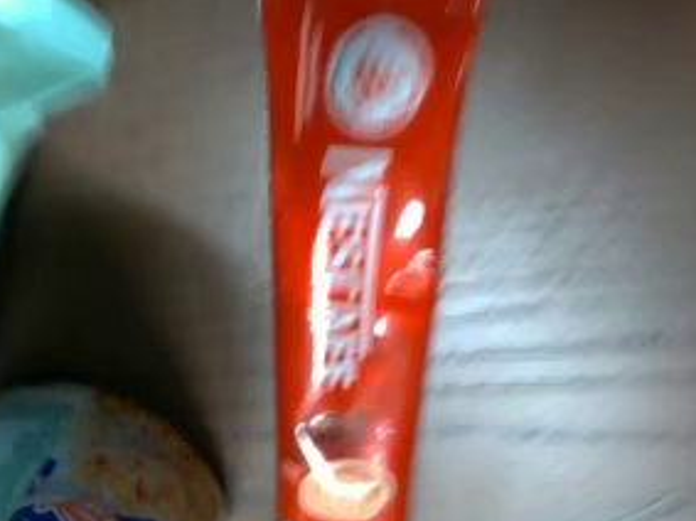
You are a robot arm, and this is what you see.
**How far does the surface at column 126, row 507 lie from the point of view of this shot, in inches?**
5.8

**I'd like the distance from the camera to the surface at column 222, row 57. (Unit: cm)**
13.3

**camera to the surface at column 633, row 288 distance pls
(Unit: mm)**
142

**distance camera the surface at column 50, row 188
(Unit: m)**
0.149

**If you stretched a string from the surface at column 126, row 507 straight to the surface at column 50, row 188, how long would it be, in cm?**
6.2

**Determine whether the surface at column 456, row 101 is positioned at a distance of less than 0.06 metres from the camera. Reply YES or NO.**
NO

